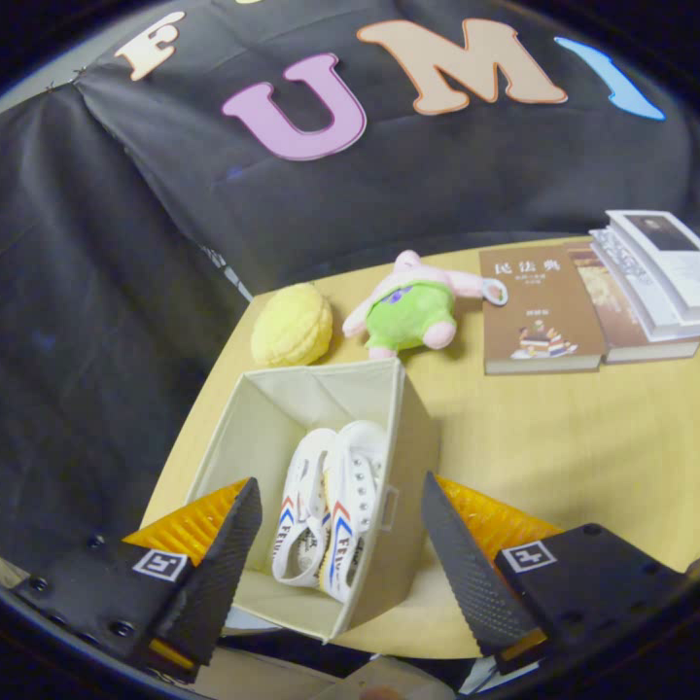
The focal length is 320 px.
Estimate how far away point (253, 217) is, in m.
0.765
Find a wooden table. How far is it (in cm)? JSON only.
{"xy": [587, 457], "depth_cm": 27.7}
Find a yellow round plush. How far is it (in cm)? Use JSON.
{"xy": [291, 327], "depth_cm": 53.0}
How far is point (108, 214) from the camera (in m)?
0.588
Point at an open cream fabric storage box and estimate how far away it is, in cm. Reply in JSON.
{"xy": [259, 427], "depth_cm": 36.8}
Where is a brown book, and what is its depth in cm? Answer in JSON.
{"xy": [540, 312], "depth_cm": 39.8}
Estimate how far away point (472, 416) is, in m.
0.387
